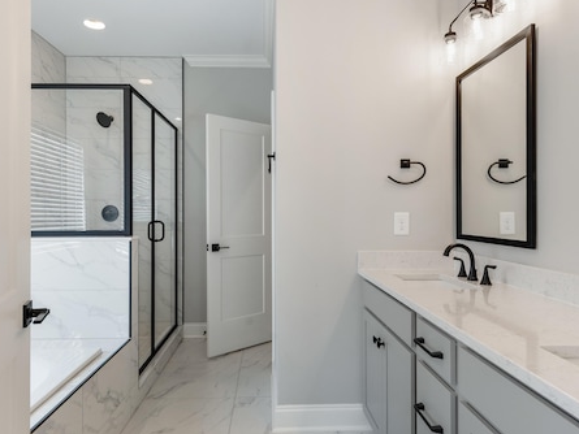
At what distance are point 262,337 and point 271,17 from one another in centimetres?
263

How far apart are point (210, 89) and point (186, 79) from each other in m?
0.25

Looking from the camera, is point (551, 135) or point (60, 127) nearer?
point (551, 135)

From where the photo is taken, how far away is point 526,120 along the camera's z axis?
4.68 ft

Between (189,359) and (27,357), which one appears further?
(189,359)

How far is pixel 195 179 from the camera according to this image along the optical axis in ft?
11.2

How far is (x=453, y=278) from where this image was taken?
1734mm

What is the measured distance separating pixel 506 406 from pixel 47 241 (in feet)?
8.06

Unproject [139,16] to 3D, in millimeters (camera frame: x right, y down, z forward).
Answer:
(-1174, -1572, 2645)

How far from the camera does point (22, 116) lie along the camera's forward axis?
3.03ft

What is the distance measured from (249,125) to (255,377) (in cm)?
208

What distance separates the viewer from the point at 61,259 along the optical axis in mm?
2145

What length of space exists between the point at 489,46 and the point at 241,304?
8.19 ft

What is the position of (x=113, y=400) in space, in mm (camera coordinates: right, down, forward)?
(-936, 978, 1787)

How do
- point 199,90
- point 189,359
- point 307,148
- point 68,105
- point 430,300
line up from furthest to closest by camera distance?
1. point 199,90
2. point 189,359
3. point 68,105
4. point 307,148
5. point 430,300

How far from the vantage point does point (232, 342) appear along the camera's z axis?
2966mm

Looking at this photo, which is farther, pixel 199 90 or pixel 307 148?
pixel 199 90

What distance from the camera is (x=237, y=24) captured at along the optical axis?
109 inches

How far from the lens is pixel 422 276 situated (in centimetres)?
181

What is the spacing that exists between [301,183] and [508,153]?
95 cm

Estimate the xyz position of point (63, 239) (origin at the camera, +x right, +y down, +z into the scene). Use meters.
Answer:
(-1.47, 0.15, 2.16)

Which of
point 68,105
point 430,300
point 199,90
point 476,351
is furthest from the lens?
point 199,90

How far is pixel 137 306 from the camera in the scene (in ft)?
7.33
